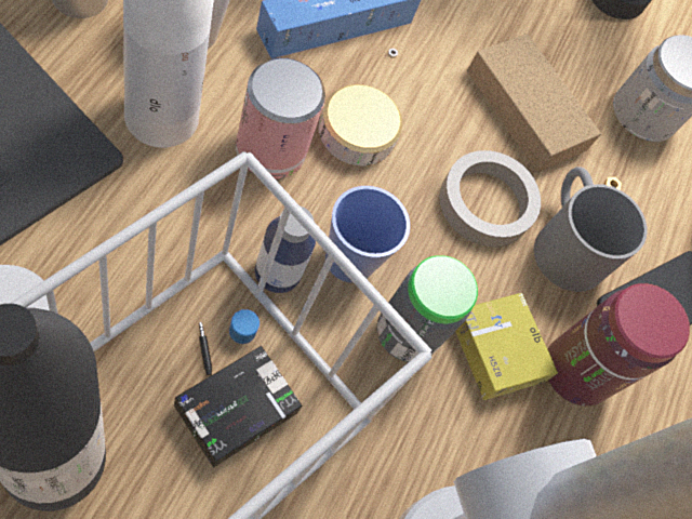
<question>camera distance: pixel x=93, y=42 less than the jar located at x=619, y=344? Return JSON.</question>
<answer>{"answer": false}</answer>
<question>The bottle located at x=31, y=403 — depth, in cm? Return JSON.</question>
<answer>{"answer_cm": 48.8}</answer>
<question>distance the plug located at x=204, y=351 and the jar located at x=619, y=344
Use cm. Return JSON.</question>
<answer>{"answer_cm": 36.3}</answer>
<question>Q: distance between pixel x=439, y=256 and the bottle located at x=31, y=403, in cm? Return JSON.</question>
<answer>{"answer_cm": 38.6}</answer>
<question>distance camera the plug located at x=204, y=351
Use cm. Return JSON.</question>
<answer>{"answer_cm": 78.9}</answer>
